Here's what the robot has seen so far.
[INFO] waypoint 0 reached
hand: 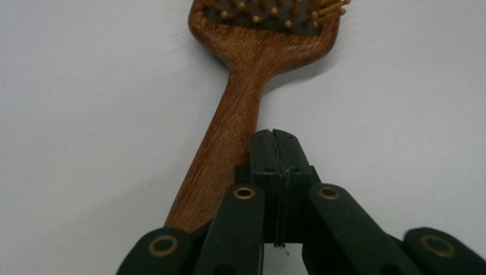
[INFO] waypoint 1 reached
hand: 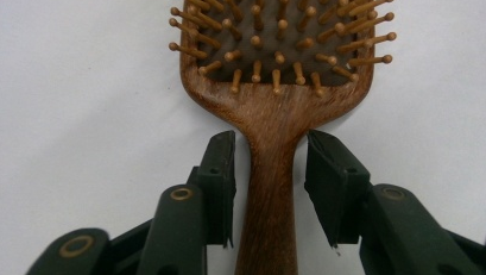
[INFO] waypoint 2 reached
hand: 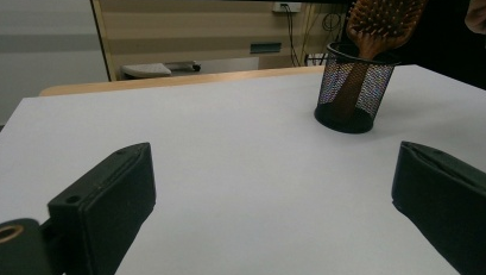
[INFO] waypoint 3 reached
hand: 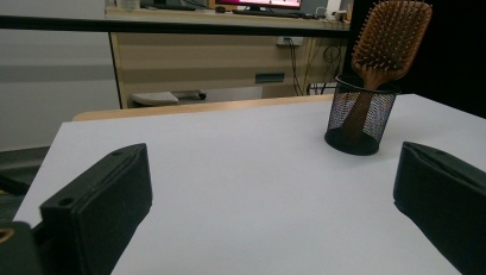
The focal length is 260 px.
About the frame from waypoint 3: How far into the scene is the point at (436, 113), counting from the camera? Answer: 0.564 metres
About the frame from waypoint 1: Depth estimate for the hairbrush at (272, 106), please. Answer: 0.090 metres
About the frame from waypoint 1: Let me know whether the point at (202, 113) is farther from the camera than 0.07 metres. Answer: yes
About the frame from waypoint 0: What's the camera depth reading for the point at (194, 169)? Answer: 0.092 metres
